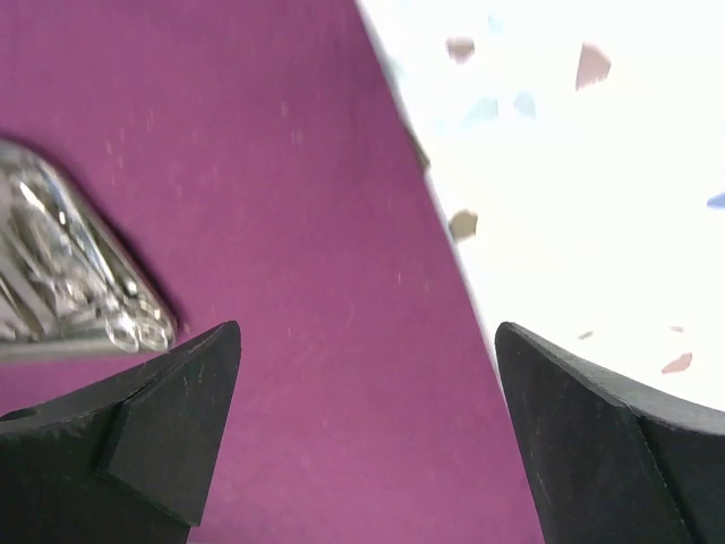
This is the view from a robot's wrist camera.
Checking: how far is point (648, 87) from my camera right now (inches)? 6.5 in
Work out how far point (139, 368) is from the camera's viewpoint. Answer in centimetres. 10.1 cm
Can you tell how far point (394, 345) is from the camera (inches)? 11.0 in
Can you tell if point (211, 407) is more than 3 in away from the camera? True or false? True
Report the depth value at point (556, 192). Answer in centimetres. 19.8 cm
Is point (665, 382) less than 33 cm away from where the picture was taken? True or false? True
